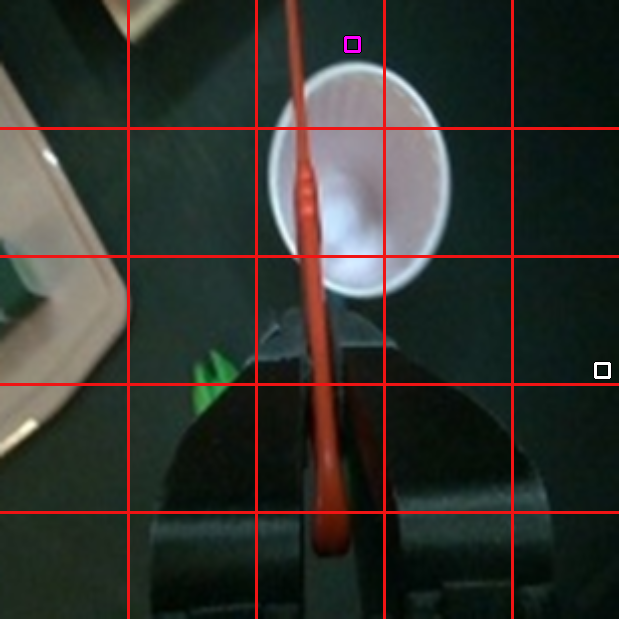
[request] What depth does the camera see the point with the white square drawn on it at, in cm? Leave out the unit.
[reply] 38.3
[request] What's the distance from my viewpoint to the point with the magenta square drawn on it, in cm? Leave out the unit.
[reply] 37.6
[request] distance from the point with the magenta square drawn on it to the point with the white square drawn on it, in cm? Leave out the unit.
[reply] 23.5
